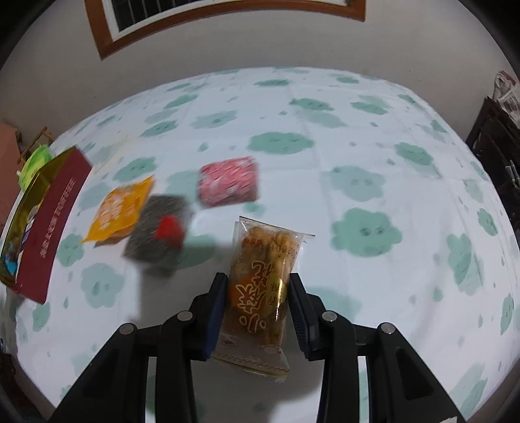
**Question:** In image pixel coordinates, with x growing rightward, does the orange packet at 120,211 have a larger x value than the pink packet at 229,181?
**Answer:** No.

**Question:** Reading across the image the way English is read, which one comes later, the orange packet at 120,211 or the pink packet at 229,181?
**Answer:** The pink packet.

